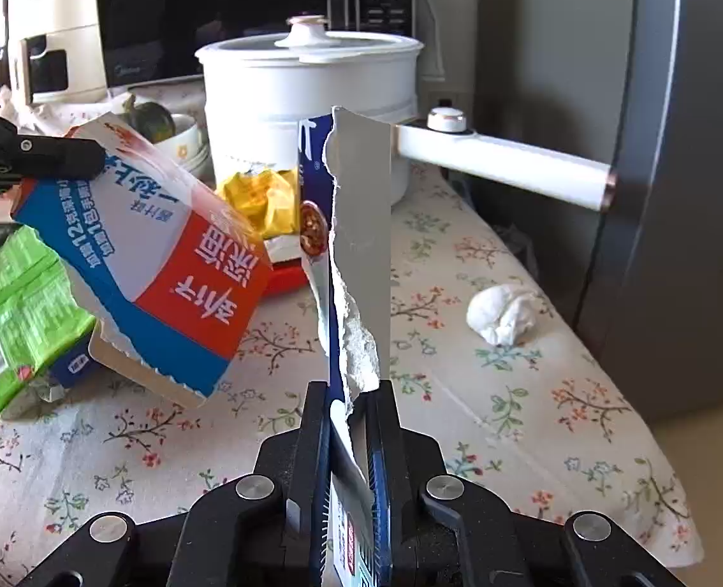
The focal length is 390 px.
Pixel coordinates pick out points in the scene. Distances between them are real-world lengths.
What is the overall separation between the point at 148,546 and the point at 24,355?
0.192m

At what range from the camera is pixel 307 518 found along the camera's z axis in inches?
2.79

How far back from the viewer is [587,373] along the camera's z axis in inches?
11.17

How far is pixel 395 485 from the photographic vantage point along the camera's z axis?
79 millimetres

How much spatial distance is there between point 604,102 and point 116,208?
522mm

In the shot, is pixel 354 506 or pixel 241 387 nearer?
pixel 354 506

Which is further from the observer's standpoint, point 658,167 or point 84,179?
point 658,167

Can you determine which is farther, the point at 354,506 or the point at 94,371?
the point at 94,371

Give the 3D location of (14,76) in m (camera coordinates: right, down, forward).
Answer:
(-0.576, -0.350, 0.504)

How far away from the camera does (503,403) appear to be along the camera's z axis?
0.270 metres

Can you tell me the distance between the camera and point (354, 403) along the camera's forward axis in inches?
4.24

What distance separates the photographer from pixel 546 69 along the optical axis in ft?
1.802

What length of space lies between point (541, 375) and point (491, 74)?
646 millimetres

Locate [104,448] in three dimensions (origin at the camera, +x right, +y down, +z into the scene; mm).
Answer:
(-153, 96, 224)

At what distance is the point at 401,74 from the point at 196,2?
37.1cm

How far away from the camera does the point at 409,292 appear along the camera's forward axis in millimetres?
359

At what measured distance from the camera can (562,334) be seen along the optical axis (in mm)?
317
